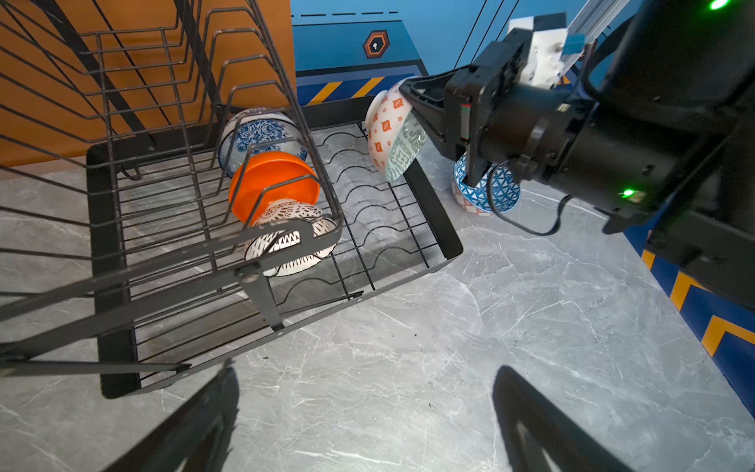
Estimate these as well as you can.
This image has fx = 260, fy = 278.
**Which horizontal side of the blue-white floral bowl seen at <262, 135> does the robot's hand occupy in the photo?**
right

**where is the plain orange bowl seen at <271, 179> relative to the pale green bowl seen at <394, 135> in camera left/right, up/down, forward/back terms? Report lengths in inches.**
5.7 to the left, then 1.3 down, then 2.3 forward

